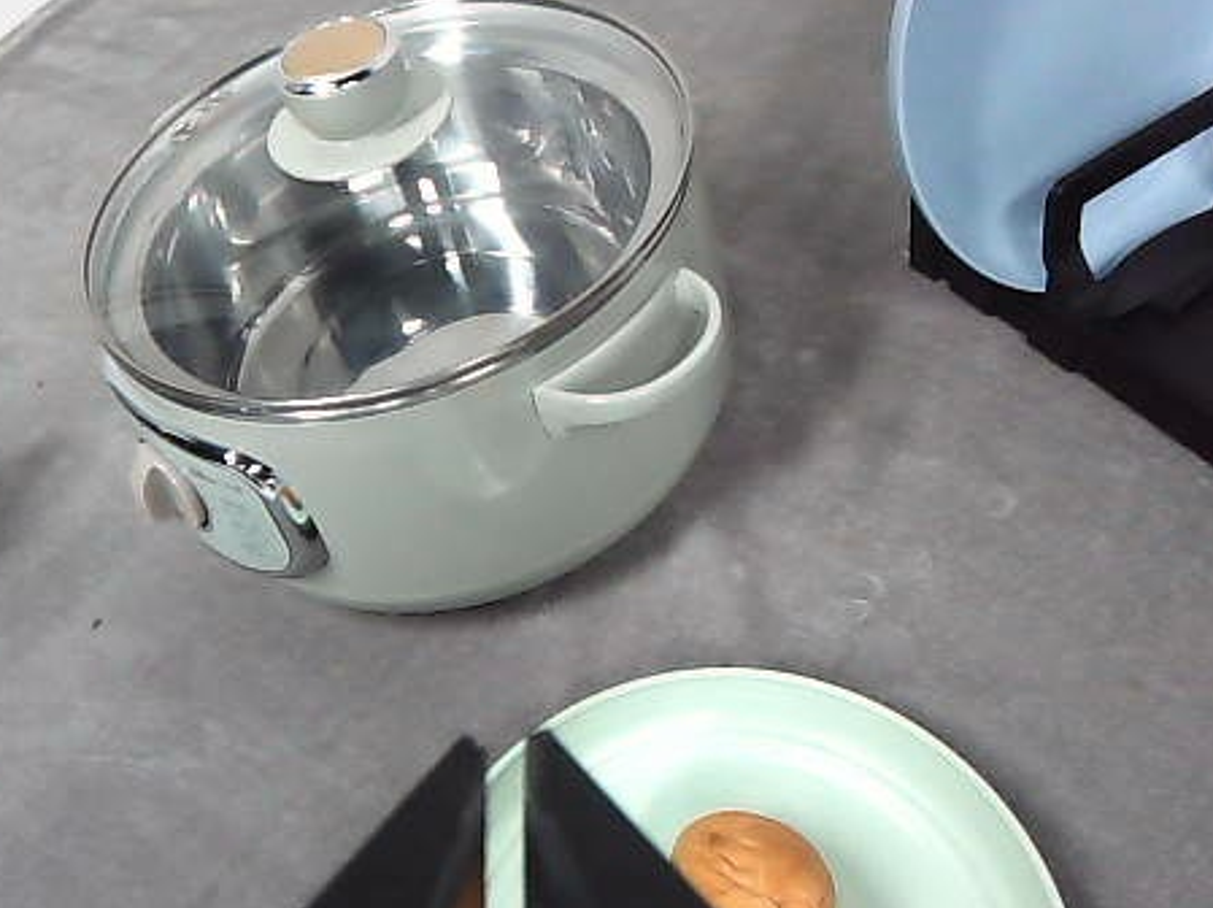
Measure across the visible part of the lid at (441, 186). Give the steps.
True size ~ 23.6 cm
Endpoints: (96, 309), (687, 100)
Size in the image = sqrt((687 - 96)**2 + (309 - 100)**2) = 627 px
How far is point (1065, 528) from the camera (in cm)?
46.1
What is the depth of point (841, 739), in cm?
41.1
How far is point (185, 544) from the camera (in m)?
0.561
